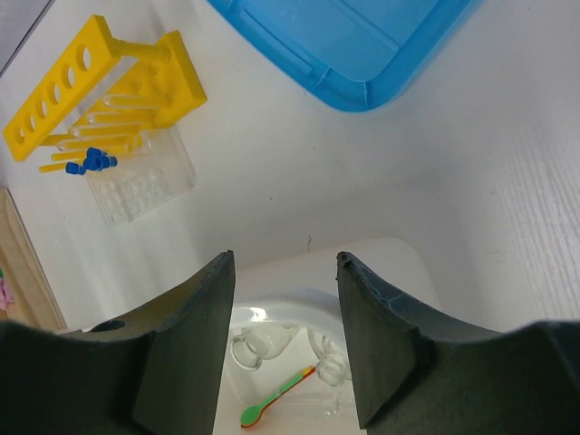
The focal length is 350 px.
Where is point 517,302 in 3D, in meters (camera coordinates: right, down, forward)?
(0.174, 0.064, 0.267)

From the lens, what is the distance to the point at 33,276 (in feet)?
2.064

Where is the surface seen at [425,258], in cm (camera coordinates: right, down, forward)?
(11.3, 3.3, 29.4)

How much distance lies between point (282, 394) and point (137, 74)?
0.398m

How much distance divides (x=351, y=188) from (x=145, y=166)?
0.247 meters

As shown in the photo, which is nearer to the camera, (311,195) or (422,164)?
(422,164)

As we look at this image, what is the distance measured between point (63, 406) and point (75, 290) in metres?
0.659

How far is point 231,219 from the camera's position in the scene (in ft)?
1.275

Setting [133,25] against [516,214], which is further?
[133,25]

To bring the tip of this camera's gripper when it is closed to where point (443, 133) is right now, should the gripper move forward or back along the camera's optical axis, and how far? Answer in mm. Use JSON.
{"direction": "forward", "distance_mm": 116}

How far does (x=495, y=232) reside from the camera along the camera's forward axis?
264 mm

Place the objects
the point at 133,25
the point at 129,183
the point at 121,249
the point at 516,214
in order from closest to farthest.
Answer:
the point at 516,214 → the point at 133,25 → the point at 129,183 → the point at 121,249

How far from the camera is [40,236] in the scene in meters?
0.616

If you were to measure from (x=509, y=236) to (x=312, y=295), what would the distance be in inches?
7.48

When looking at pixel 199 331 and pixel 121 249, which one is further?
pixel 121 249

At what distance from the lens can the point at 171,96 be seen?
370 mm

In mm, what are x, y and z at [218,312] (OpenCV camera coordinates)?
(-23, 30, 113)

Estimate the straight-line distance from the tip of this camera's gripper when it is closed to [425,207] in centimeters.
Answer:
17.7

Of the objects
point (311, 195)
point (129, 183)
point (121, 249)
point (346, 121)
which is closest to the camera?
point (346, 121)

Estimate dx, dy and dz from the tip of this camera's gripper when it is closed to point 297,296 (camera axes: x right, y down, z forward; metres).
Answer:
(0.005, 0.016, 0.001)

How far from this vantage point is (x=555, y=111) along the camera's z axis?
0.230 m

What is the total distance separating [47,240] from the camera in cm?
60.6

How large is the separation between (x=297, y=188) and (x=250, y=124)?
0.261ft

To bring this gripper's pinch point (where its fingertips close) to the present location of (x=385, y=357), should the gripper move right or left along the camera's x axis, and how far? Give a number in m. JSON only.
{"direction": "right", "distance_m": 0.023}

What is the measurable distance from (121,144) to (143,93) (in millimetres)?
61

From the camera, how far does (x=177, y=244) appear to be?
44.2cm

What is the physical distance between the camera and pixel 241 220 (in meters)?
0.382
